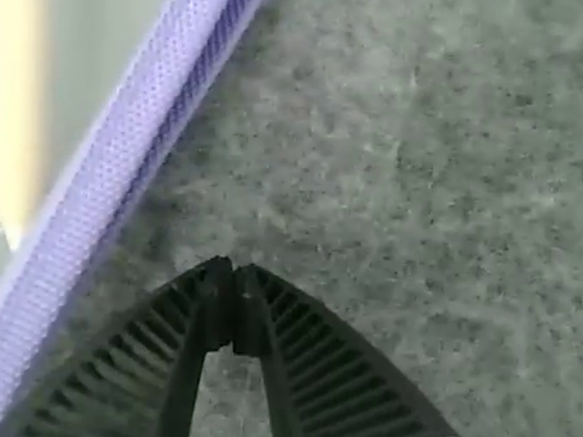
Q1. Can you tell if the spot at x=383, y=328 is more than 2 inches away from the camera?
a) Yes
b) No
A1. a

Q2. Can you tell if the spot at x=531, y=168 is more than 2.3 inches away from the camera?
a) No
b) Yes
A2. b

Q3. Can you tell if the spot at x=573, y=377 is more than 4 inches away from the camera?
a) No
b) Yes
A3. b

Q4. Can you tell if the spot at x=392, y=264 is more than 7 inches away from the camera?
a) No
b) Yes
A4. a

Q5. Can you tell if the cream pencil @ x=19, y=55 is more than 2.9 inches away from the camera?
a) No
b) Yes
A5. b

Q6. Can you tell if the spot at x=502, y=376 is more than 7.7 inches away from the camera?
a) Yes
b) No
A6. b

